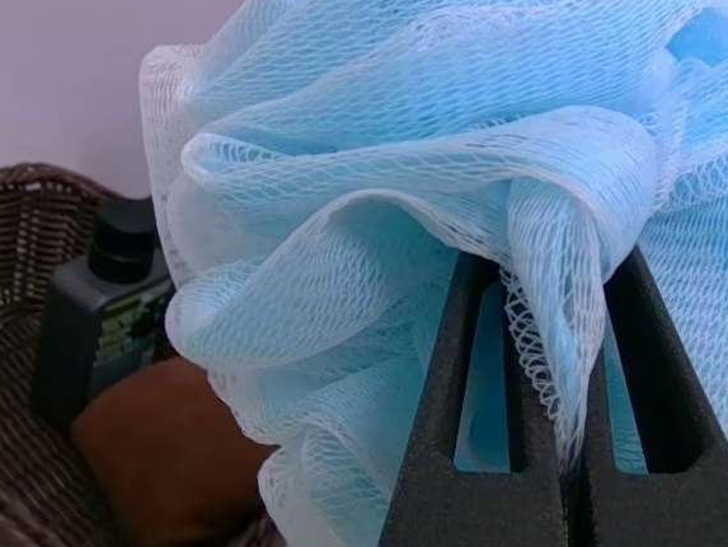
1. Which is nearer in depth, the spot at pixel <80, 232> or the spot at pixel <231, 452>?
spot at pixel <231, 452>
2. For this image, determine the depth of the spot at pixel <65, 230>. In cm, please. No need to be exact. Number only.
55
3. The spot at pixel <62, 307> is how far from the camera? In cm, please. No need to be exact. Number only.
45
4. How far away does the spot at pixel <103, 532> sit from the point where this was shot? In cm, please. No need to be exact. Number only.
45
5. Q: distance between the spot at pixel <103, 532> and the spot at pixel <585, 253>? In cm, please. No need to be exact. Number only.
41
